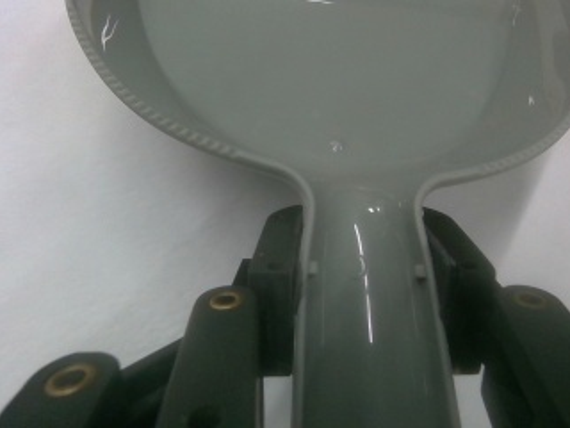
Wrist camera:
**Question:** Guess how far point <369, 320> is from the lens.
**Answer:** 7.5 centimeters

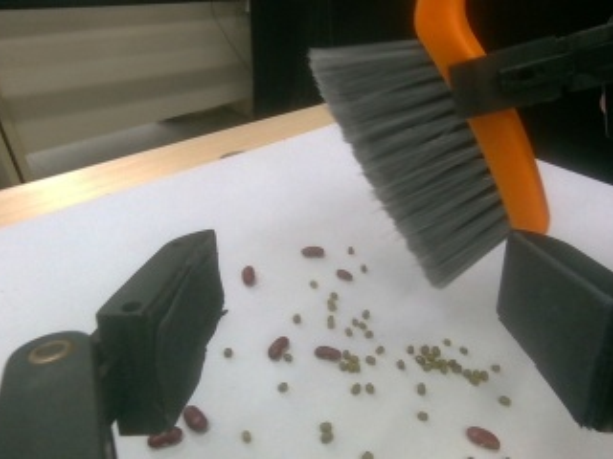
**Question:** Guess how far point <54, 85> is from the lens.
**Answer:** 125.9 centimeters

